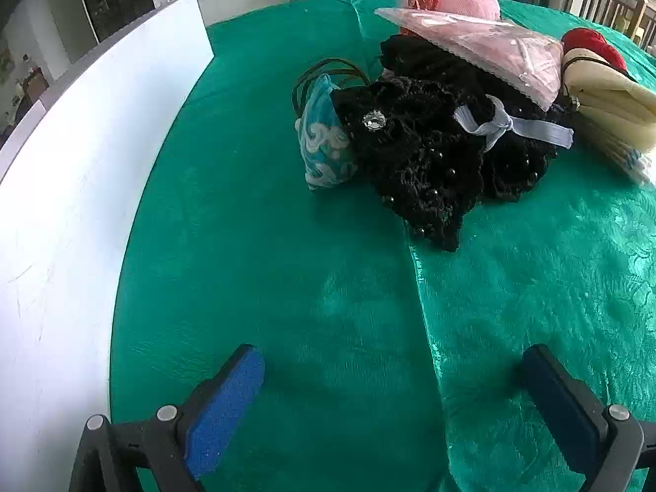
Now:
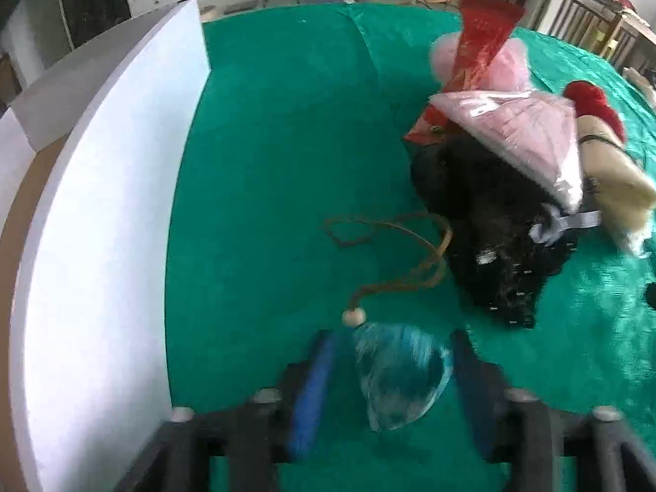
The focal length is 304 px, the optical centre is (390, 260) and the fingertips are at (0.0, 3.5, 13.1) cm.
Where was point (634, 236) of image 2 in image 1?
[644, 159]
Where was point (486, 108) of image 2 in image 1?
[441, 20]
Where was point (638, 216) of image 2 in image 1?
[643, 131]
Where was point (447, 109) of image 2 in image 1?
[395, 17]
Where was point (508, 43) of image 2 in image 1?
out of view
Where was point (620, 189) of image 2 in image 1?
[611, 98]
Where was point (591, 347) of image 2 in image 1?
[598, 288]
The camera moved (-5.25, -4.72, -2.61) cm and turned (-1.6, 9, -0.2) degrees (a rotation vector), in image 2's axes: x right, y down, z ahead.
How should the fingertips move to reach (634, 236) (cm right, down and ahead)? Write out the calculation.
Match in image 1: (644, 159)
Lens distortion: too large to triangulate
Estimated depth ~ 17.8 cm
Right of the camera ~ 18.7 cm
Down from the camera ~ -1.8 cm
From the fingertips = (right, down, depth) - fingertips = (18.7, -1.8, 17.8) - (0.0, 3.5, 13.1) = (18.7, -5.3, 4.7) cm
Between the fingers? no
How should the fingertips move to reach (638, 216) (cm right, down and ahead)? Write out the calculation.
Match in image 1: (643, 131)
Lens distortion: too large to triangulate
Estimated depth ~ 16.5 cm
Right of the camera ~ 18.0 cm
Down from the camera ~ -3.2 cm
From the fingertips = (right, down, depth) - fingertips = (18.0, -3.2, 16.5) - (0.0, 3.5, 13.1) = (18.0, -6.7, 3.4) cm
Between the fingers? no
